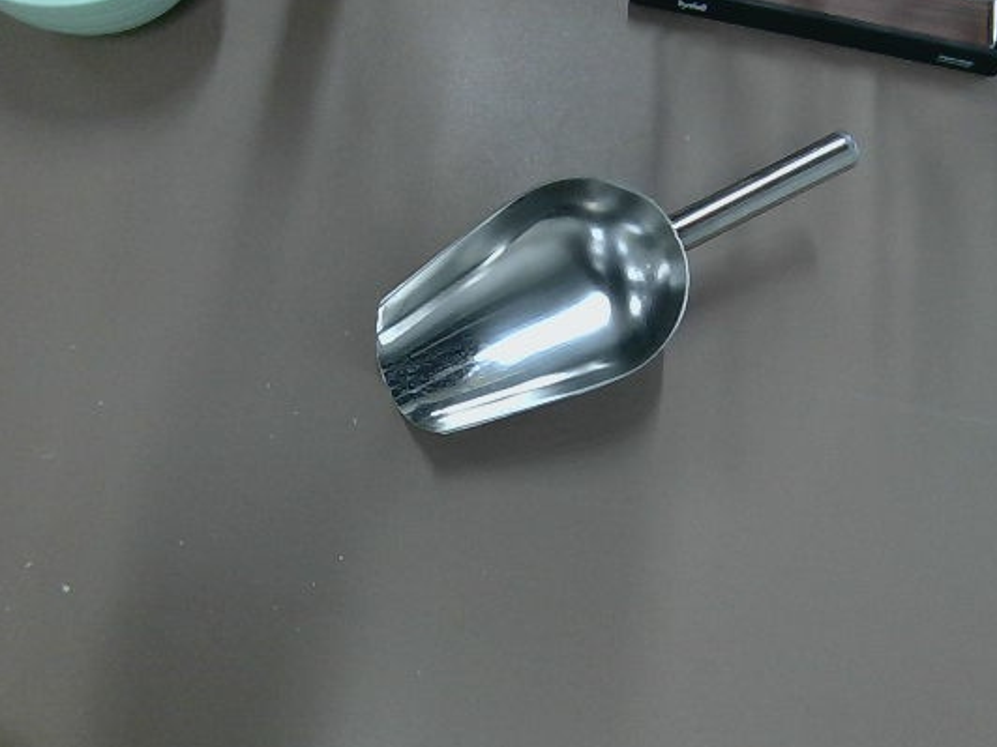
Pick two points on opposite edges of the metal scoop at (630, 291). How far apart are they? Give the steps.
Real size: about 8.6 cm
Edge pixels: (591, 181), (653, 355)
Apparent size = sqrt((653 - 591)^2 + (355 - 181)^2) = 185 px
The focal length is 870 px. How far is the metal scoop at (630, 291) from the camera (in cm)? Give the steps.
Distance from the camera = focal length * real size / apparent size = 870 * 8.6 / 185 = 40.4 cm
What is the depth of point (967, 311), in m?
0.442
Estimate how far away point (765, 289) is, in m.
0.435
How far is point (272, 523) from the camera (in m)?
0.389
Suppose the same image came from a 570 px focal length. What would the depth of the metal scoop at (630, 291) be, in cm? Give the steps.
Distance from the camera = focal length * real size / apparent size = 570 * 8.6 / 185 = 26.5 cm
